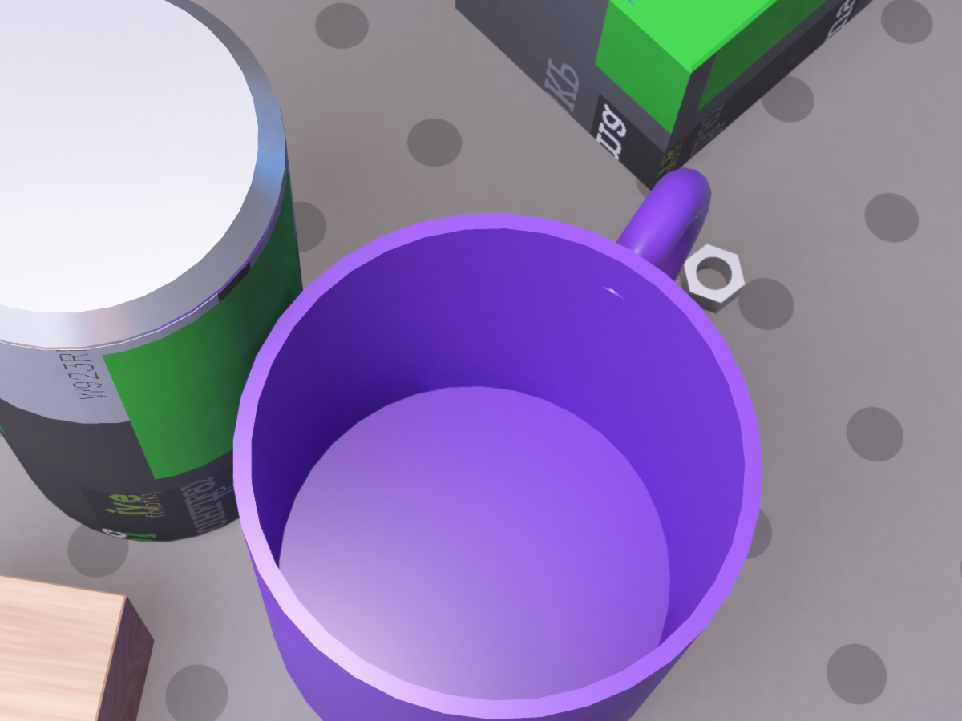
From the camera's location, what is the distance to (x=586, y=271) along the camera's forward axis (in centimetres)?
31.4

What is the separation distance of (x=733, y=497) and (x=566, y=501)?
7.9 centimetres

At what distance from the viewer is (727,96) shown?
0.390 m

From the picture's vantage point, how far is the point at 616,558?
0.369 metres

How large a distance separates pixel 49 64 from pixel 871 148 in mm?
216

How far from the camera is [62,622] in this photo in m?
0.319

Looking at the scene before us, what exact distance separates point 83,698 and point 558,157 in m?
0.171

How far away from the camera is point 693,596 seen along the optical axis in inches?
12.68

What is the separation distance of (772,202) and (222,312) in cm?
17.7

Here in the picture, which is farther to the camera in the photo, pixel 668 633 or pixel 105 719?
pixel 668 633

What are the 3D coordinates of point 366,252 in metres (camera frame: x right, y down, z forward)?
(-0.020, -0.019, 0.302)

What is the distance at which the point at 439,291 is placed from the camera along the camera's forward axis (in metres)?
0.328

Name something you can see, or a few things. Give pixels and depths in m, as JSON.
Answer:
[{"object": "can", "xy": [135, 255], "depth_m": 0.260}]

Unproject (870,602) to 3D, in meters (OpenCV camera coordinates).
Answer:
(0.085, 0.053, 0.373)

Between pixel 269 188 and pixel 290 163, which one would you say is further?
pixel 290 163

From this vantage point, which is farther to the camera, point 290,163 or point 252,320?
point 290,163

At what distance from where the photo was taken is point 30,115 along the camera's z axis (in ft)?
0.879

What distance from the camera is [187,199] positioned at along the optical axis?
26.4 centimetres
